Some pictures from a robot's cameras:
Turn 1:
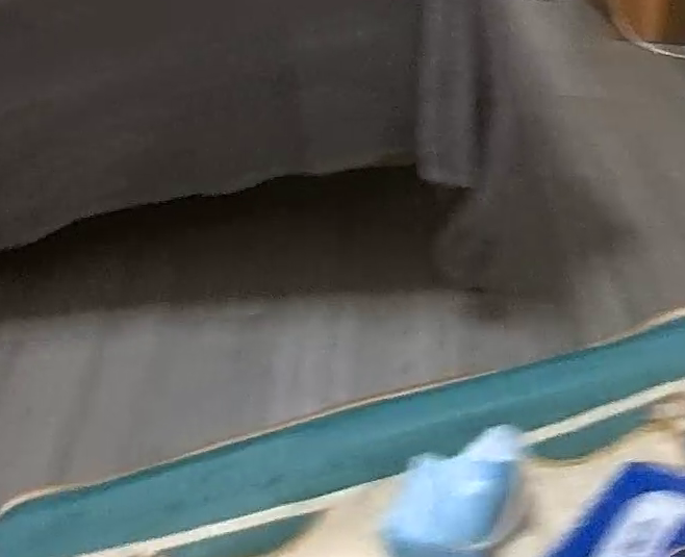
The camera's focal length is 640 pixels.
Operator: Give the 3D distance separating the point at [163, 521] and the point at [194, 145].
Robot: 53.0 cm
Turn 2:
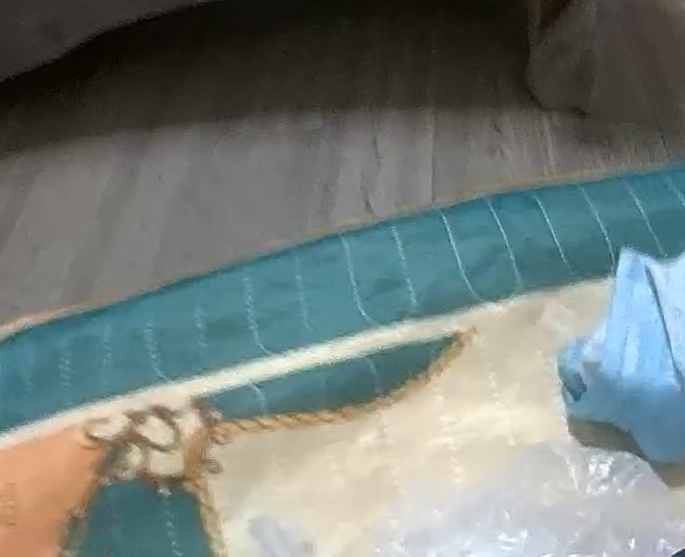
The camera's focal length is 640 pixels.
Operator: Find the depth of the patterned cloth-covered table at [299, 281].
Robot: 23.6 cm
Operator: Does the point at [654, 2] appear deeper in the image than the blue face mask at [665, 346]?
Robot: Yes
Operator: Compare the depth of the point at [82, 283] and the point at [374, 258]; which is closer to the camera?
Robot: The point at [374, 258]
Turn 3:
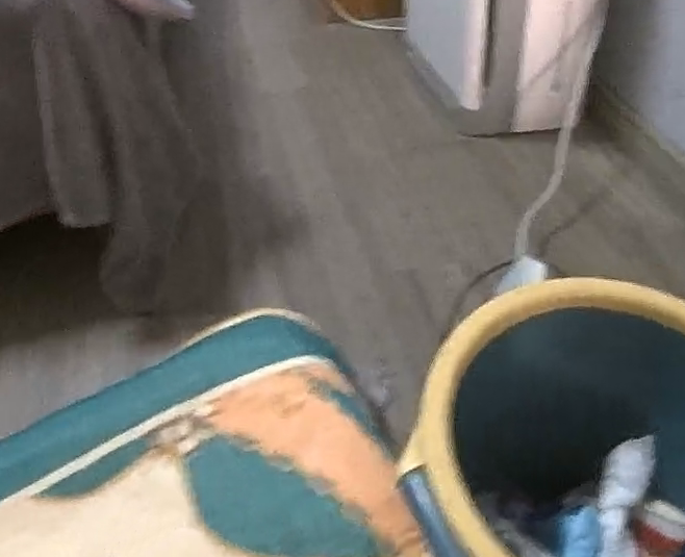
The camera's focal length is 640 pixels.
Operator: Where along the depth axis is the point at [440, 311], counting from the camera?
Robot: 78.9 cm
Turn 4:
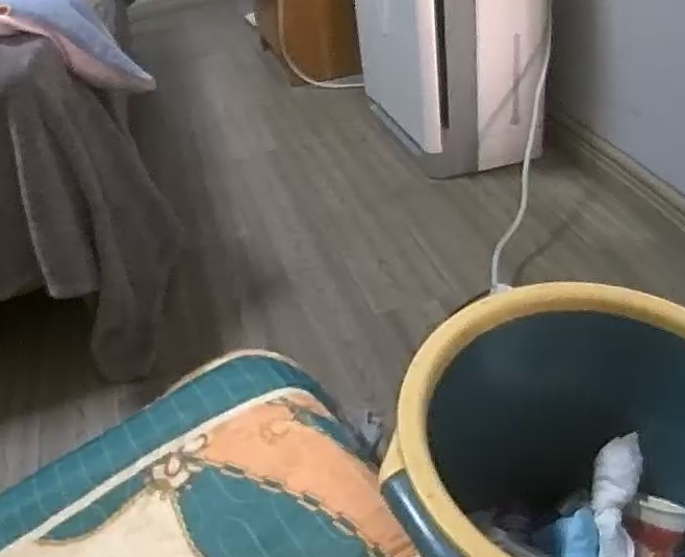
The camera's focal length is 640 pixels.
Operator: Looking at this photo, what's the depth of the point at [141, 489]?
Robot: 38.4 cm
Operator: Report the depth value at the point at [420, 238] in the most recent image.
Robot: 99.9 cm
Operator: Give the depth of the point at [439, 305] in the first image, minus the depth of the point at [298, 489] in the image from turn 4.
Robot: 40.9 cm
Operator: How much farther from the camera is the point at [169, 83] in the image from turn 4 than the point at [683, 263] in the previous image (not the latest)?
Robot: 100.9 cm
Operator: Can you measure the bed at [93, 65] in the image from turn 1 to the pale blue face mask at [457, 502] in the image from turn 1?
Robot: 66.8 cm
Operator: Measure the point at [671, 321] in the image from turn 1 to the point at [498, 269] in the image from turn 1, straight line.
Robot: 42.9 cm
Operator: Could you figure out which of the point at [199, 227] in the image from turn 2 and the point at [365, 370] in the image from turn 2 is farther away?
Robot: The point at [199, 227] in the image from turn 2
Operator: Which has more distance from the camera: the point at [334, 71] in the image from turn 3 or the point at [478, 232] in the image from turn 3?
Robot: The point at [334, 71] in the image from turn 3
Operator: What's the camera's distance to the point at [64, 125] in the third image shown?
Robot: 65.8 cm
